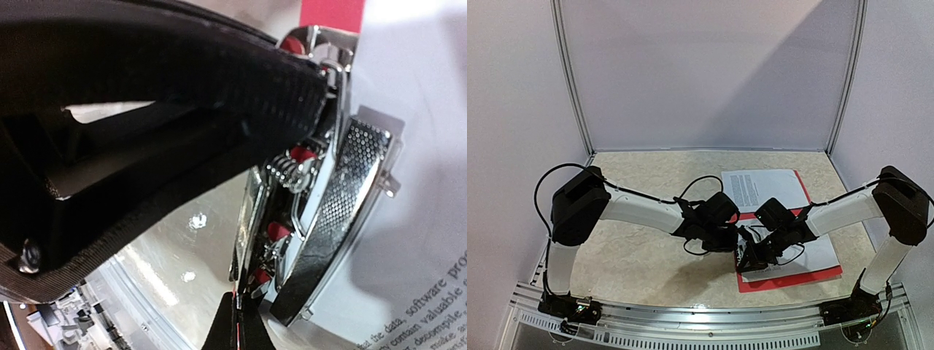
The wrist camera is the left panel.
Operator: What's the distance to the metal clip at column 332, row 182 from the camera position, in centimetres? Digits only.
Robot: 5.8
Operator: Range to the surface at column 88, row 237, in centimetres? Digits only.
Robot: 4.1
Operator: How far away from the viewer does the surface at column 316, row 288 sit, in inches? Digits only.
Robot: 2.7
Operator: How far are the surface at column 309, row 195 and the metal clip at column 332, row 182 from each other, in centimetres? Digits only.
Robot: 0.8
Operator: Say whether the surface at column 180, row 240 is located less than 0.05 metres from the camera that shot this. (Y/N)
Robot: N
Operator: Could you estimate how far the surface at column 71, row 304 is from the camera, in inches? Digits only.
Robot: 97.9
